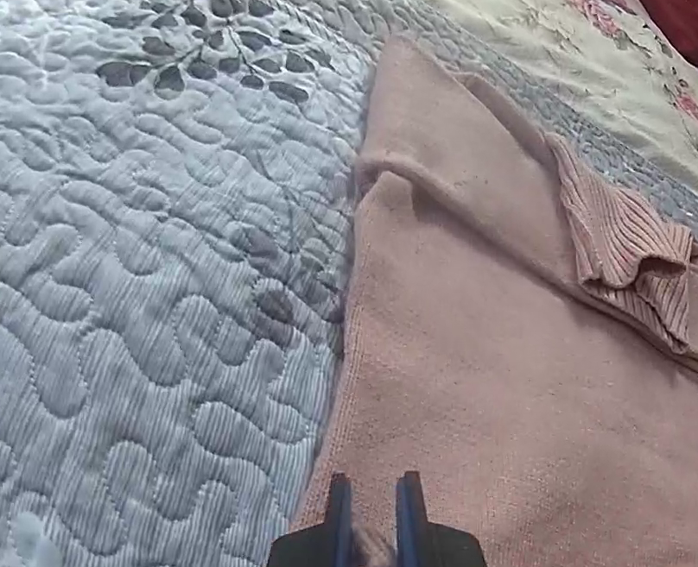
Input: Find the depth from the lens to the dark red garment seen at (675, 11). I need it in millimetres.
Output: 1011
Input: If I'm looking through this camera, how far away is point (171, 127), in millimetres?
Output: 262
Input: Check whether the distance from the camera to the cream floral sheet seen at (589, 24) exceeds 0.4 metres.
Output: Yes
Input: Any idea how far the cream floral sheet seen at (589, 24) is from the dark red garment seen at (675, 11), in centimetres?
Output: 53.7
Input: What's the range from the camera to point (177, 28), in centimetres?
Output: 30.8
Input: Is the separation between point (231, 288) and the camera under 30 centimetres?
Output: Yes
